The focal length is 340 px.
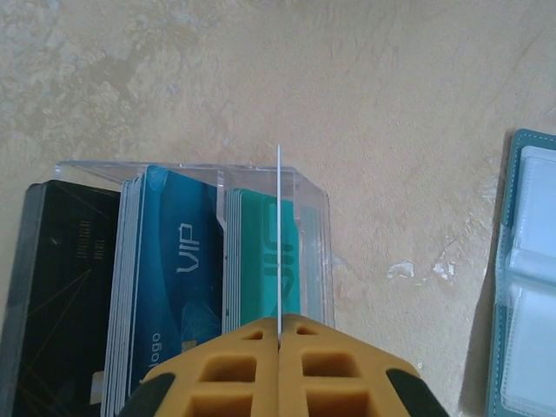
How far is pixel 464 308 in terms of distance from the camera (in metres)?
0.18

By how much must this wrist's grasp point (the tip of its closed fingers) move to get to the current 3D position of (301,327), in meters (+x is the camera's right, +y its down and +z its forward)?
(0.006, -0.005, -0.011)

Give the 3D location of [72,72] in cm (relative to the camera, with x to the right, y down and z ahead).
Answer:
(-13.5, -9.0, 22.4)

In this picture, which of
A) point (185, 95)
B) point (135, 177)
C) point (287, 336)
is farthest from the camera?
point (185, 95)

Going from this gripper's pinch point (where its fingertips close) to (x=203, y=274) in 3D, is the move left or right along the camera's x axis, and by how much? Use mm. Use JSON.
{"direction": "left", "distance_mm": 32}

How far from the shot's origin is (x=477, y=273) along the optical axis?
0.589 ft

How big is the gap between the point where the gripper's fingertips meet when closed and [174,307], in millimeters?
57

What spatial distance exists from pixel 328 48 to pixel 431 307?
0.17m

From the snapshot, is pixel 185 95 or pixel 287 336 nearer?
pixel 287 336

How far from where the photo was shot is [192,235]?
0.15 metres

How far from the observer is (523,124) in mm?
197

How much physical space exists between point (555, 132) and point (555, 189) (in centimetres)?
3.9

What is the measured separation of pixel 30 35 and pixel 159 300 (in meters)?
0.23

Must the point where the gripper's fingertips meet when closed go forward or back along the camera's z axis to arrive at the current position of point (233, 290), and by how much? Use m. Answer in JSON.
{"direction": "forward", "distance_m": 0.044}

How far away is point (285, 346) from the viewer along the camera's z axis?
0.238ft

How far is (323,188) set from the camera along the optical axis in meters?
0.20

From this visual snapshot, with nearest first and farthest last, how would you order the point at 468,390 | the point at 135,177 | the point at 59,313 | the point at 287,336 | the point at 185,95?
the point at 287,336 < the point at 59,313 < the point at 135,177 < the point at 468,390 < the point at 185,95

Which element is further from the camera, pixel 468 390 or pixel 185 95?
pixel 185 95

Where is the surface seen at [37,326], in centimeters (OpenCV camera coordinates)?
(-8.2, 4.1, 11.6)

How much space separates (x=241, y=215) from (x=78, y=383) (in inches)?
3.41

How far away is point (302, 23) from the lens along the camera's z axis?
8.76 inches

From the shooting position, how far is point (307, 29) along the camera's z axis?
22.1 cm

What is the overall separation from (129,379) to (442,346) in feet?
0.49

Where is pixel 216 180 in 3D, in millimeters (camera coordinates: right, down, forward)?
(-27, -12, 158)

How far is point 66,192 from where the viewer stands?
0.13 m

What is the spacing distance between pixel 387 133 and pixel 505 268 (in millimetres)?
96
